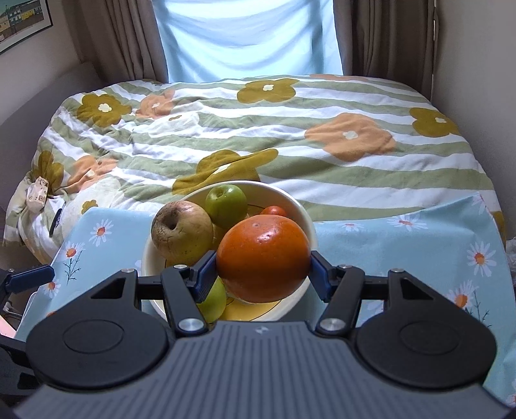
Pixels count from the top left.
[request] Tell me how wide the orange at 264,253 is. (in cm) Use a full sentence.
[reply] The span of the orange at 264,253 from edge to edge is 4.9 cm.
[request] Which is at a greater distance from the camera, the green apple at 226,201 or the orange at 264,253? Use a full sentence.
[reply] Comparing the orange at 264,253 and the green apple at 226,201, the more distant object is the green apple.
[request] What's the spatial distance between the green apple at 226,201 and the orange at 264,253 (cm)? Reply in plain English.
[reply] Straight-line distance, the green apple at 226,201 to the orange at 264,253: 16.8 cm.
